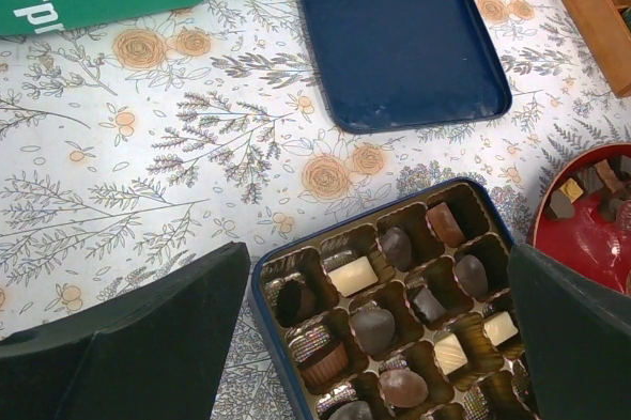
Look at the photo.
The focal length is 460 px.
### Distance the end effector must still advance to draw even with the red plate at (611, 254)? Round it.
15cm

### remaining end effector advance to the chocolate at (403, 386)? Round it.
2cm

